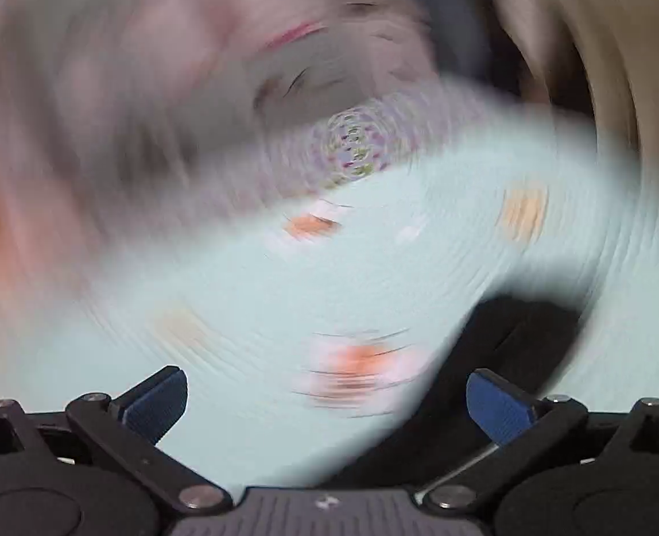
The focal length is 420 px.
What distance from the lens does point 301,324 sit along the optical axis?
1.989ft

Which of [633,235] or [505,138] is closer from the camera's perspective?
[633,235]

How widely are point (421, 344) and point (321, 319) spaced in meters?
0.172

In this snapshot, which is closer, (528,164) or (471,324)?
(471,324)

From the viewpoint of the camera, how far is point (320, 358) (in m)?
0.528

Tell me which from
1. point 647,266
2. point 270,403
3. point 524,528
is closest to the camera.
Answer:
point 524,528

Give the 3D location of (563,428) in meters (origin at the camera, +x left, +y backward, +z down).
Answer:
(-0.047, -0.073, 0.032)

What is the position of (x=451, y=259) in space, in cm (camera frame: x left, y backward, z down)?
(-16.7, -57.3, -1.2)

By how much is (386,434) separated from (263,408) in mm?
171

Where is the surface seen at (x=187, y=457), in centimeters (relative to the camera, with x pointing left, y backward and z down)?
(17.3, -46.8, 23.1)

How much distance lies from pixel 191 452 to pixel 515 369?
0.383 meters

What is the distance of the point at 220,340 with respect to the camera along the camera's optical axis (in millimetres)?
664

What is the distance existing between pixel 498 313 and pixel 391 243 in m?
0.266

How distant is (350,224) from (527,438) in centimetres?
73.9

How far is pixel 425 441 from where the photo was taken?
1.177 feet

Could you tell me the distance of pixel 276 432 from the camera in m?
0.452

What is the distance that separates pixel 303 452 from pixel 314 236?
49.0 cm

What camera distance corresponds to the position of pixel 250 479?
0.406 m

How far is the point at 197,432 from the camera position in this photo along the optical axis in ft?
1.647

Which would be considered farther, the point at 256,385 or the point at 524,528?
the point at 256,385

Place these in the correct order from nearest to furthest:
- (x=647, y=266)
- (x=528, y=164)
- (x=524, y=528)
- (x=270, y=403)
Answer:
(x=524, y=528) → (x=647, y=266) → (x=270, y=403) → (x=528, y=164)

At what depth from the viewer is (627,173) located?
1.707 feet

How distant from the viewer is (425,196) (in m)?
0.766
